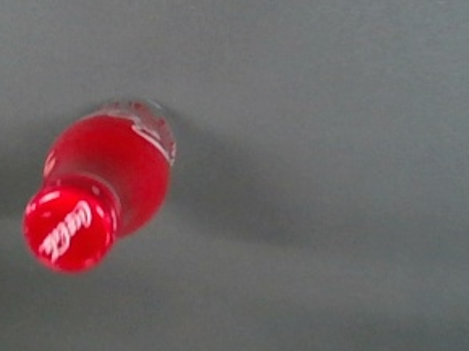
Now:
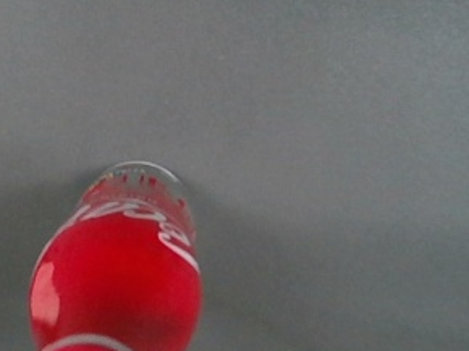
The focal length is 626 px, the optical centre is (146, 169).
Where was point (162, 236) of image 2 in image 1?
[135, 127]
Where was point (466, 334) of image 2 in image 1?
[409, 223]
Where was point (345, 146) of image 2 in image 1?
[297, 73]
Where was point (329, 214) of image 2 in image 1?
[287, 130]
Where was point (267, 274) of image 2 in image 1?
[241, 182]
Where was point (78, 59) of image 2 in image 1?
[77, 16]
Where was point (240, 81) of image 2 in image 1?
[208, 25]
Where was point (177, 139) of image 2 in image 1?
[160, 76]
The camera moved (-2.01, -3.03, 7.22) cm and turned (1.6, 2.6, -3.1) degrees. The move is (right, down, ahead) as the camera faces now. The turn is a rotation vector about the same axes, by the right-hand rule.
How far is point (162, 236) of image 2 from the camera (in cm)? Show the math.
Match in image 1: (135, 127)
Lens distortion: small
Without the rotation = (135, 127) rotated by (-1.6, -2.6, 3.1) degrees = (108, 143)
Disparity in y = 143 - 236 = -93 px
Pixels from centre = 143 - 169 = -26 px
Depth = (focal length * move down - pixels from centre * move ahead) / disparity = (626 * (-3.03) - (-26) * 7.22) / (-93) = (-1896.78 - (-187.72)) / (-93) = -1709.06 / (-93) = 18.4 cm
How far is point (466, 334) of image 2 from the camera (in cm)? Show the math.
Match in image 1: (409, 223)
Lens distortion: small
Without the rotation = (409, 223) rotated by (-1.6, -2.6, 3.1) degrees = (373, 253)
Disparity in x = 373 - 466 = -93 px
Pixels from centre = 373 - 146 = 227 px
Depth = (focal length * move right - pixels from centre * move ahead) / disparity = (626 * (-2.01) - 227 * 7.22) / (-93) = (-1258.26 - 1638.94) / (-93) = -2897.2 / (-93) = 31.2 cm
